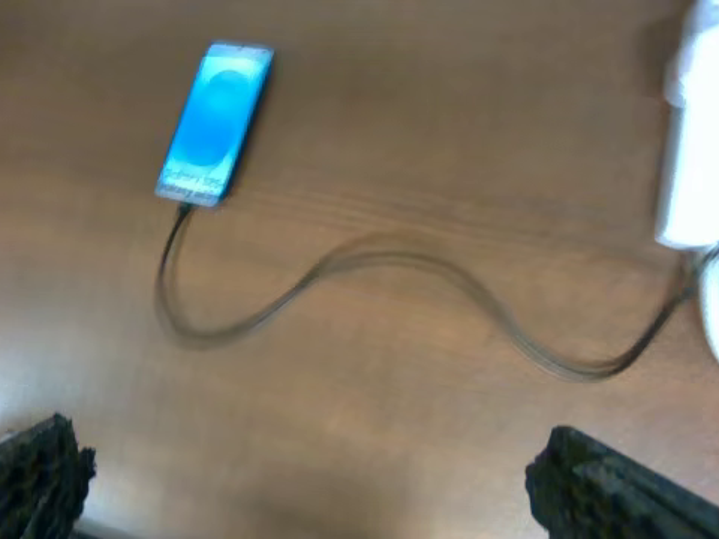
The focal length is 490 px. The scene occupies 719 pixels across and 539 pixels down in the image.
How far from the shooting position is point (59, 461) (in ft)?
0.271

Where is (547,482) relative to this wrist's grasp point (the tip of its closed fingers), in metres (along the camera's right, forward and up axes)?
(0.044, 0.001, -0.006)

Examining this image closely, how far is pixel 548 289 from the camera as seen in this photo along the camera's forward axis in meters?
0.405

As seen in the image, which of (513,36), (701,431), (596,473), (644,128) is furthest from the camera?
(513,36)

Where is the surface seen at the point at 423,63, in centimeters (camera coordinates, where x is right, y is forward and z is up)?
(6.0, 46.9, 19.6)

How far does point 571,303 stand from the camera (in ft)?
1.312

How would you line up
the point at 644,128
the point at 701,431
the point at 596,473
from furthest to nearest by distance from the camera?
the point at 644,128 > the point at 701,431 > the point at 596,473

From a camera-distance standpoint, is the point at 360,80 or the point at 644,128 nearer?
the point at 644,128

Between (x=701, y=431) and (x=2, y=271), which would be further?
(x=2, y=271)

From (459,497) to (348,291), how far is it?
0.184 metres

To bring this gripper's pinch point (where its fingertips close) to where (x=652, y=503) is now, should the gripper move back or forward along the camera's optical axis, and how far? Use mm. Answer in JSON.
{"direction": "back", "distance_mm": 25}

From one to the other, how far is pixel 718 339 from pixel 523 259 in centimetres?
14.1

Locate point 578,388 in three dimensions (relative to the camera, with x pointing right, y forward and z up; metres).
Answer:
(0.166, 0.385, -0.091)

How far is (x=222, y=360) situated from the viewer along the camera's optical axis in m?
0.430

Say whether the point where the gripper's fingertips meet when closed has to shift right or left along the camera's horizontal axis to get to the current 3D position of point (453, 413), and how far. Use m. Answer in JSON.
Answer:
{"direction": "right", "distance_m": 0.082}

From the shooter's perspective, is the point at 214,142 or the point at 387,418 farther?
the point at 214,142

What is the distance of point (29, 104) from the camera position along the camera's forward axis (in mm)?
535

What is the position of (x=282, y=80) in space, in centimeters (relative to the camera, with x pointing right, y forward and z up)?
(-7.9, 48.9, 19.3)

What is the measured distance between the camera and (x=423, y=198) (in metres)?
0.437

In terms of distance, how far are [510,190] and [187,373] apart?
327 millimetres

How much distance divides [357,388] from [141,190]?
29.7 centimetres

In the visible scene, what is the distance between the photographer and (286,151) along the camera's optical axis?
468 mm

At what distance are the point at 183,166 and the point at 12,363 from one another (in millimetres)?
265

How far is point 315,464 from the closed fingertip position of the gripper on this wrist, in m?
0.331

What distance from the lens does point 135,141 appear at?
0.499 meters

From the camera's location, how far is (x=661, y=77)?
432 mm

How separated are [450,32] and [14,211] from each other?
497 millimetres
